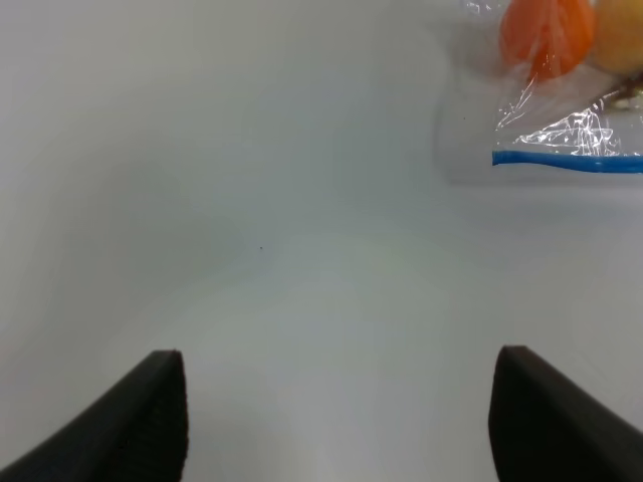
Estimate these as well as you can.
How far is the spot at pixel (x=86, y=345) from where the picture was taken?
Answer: In this image, the depth of the spot at pixel (x=86, y=345) is roughly 37.6 centimeters.
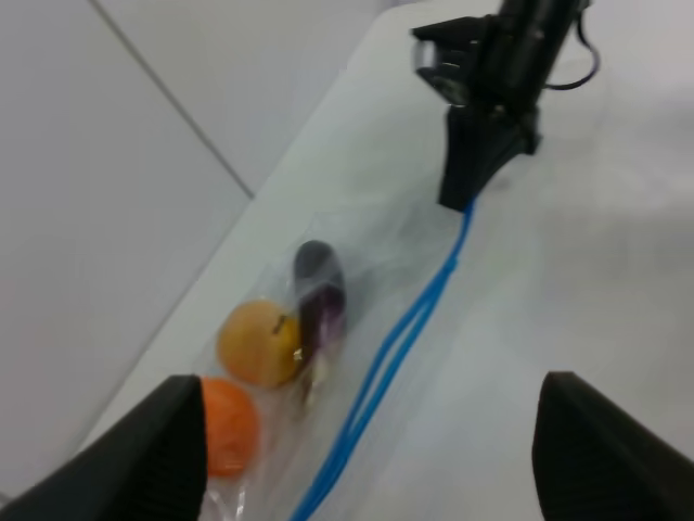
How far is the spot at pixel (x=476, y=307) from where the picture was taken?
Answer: In this image, the depth of the spot at pixel (x=476, y=307) is roughly 51.0 centimeters.
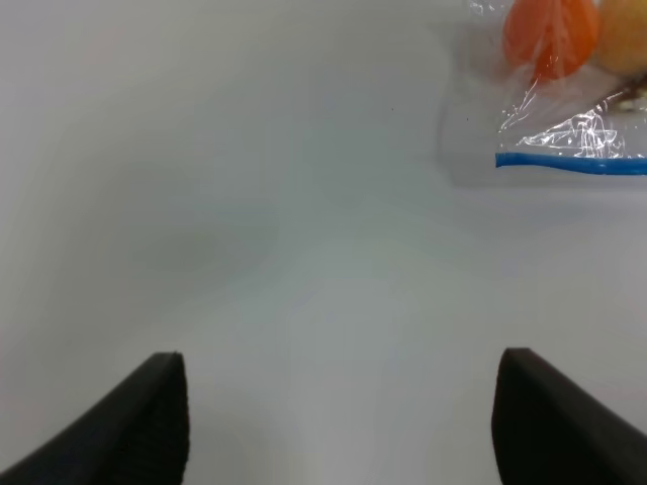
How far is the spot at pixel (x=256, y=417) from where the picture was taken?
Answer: In this image, the depth of the spot at pixel (x=256, y=417) is roughly 35.4 centimeters.
